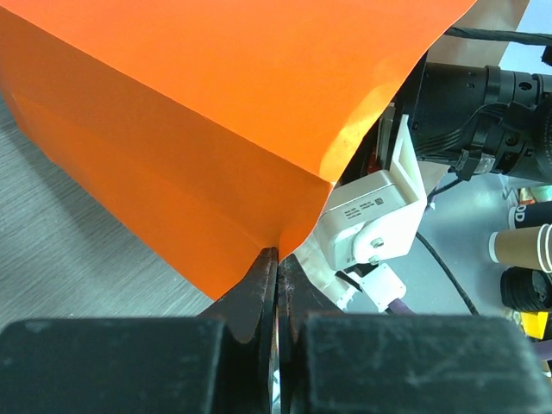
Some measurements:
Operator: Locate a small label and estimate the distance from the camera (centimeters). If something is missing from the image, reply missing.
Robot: x=366, y=204, 16.7 cm
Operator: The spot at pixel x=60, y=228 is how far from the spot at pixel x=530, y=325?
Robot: 89.0 cm
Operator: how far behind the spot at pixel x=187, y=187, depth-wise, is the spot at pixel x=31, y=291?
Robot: 13.4 cm
